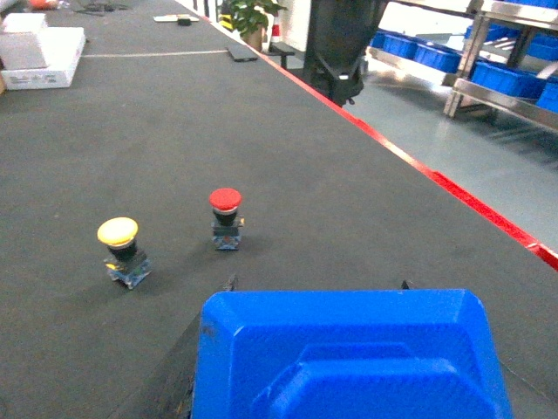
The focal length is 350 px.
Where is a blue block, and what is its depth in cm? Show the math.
Pixel: (350, 359)
Endpoints: (198, 353), (496, 353)
Size in pixels = 496 - 198 = 298 px
Physical size ≈ 5.8 cm
Depth = focal length * physical size / size in pixels = 350 * 5.8 / 298 = 6.8 cm
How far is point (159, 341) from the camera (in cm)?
35.7
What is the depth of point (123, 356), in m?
0.342
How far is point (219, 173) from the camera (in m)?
0.632
